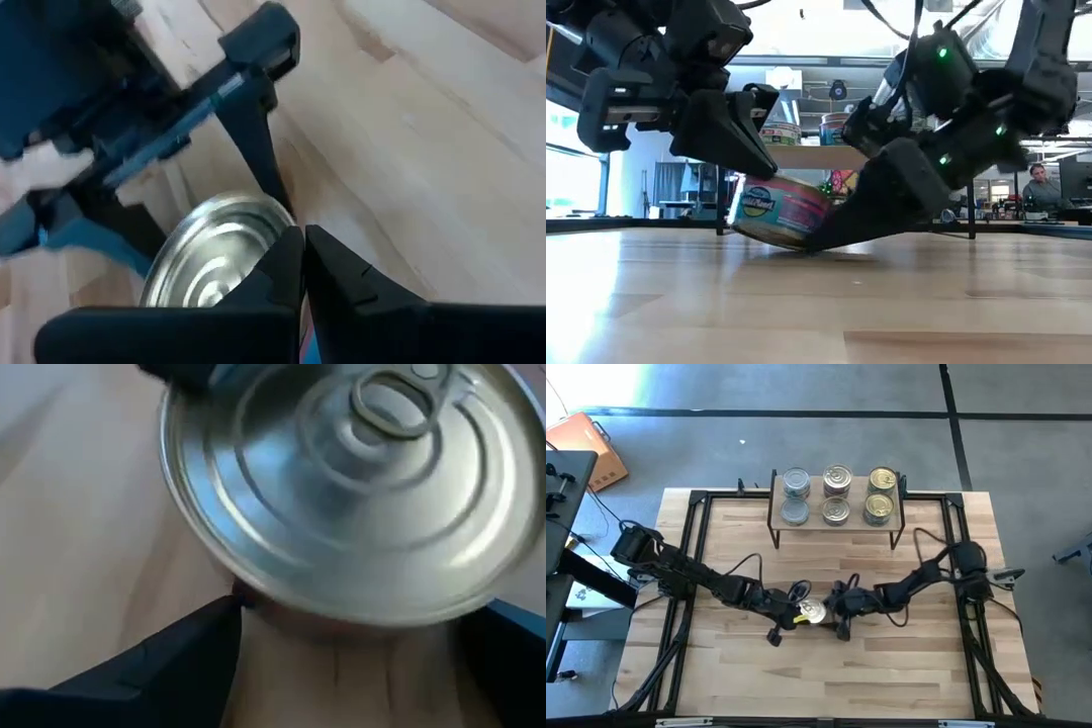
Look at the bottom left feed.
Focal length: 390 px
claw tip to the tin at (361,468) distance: 4 cm.
